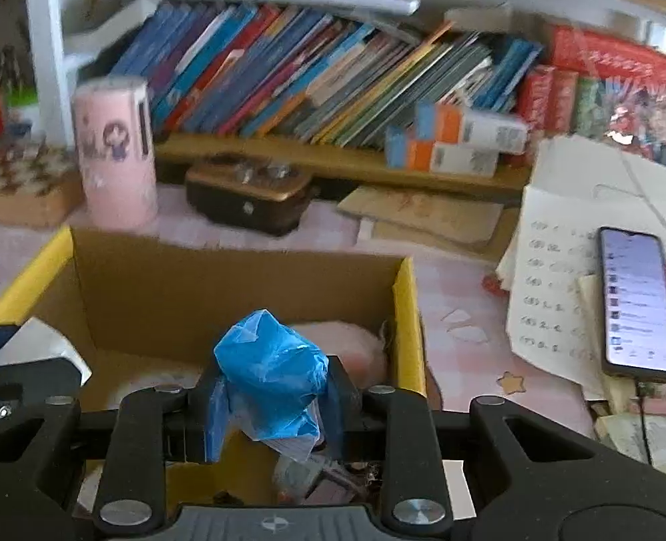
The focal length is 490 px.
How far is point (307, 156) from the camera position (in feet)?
2.112

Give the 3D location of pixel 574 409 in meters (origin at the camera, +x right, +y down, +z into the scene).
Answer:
(0.200, 0.114, 0.365)

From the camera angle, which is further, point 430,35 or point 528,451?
point 430,35

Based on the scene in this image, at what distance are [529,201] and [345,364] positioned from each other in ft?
0.981

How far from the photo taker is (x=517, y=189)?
0.613 m

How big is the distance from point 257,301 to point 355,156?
1.237 feet

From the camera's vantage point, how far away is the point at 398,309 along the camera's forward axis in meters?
0.298

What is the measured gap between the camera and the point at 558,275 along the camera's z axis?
1.445 feet

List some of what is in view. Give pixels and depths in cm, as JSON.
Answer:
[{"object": "lit phone", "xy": [635, 303], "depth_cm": 39.0}]

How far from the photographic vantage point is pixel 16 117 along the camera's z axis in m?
0.650

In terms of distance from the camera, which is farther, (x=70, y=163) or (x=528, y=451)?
(x=70, y=163)

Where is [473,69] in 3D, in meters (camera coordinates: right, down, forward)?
(0.191, -0.261, 0.604)

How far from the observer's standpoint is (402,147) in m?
0.627

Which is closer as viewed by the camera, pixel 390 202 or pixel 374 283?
pixel 374 283

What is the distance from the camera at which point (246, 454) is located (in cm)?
31.2

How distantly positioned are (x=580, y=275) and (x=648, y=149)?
0.294 meters

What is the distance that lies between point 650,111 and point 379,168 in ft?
1.302

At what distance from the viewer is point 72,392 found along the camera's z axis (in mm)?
153
